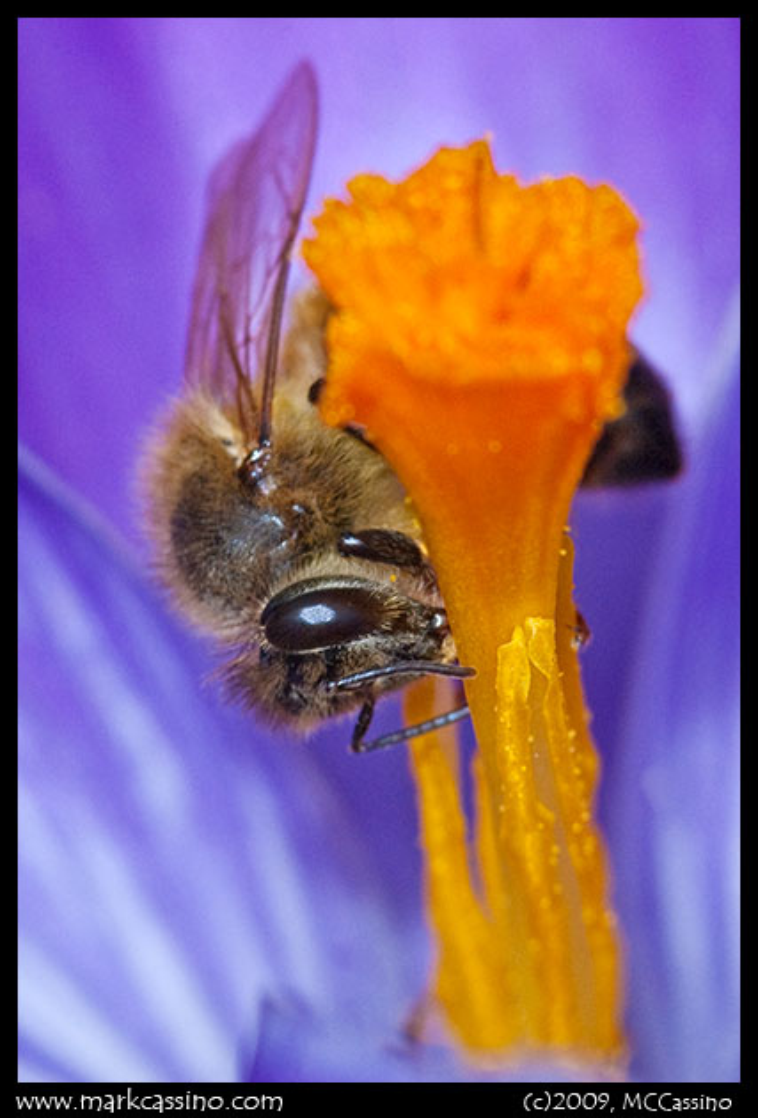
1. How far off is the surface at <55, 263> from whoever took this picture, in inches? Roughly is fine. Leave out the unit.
2
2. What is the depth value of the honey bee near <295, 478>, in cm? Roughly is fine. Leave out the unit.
4
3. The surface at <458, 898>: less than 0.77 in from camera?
nope
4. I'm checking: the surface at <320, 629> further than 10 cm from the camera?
nope
